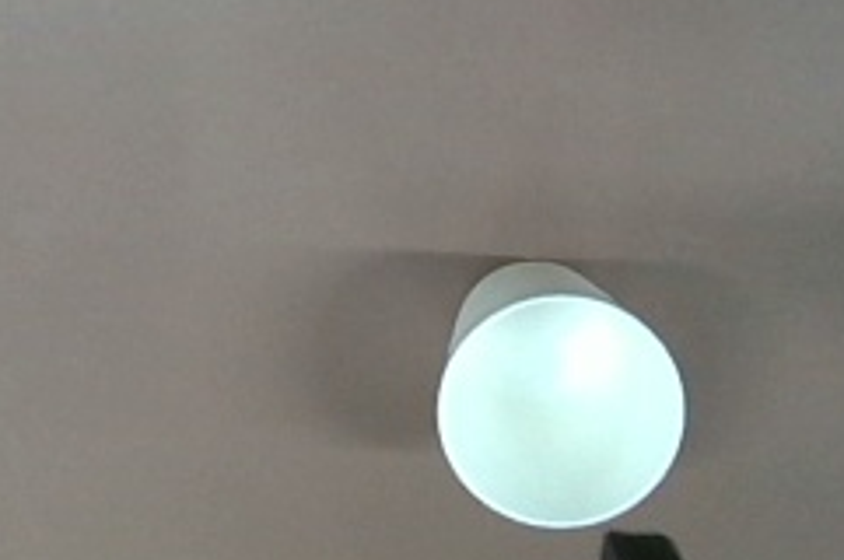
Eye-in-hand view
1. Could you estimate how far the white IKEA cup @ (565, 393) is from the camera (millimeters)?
424 mm
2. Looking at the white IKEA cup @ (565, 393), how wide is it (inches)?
3.0 in
